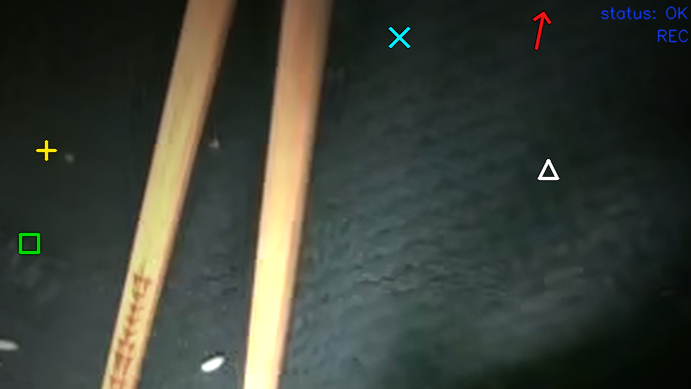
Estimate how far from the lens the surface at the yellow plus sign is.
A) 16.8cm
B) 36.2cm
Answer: A
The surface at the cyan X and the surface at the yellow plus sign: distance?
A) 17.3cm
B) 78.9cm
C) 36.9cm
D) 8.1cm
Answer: D
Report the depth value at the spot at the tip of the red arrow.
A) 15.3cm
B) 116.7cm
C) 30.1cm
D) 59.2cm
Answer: A
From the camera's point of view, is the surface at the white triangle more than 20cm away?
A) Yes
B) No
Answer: B
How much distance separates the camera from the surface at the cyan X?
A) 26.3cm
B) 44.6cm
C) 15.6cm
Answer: C
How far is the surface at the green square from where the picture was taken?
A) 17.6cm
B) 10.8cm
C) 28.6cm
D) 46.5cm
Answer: A
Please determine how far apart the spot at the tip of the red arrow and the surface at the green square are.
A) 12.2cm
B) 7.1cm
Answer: A
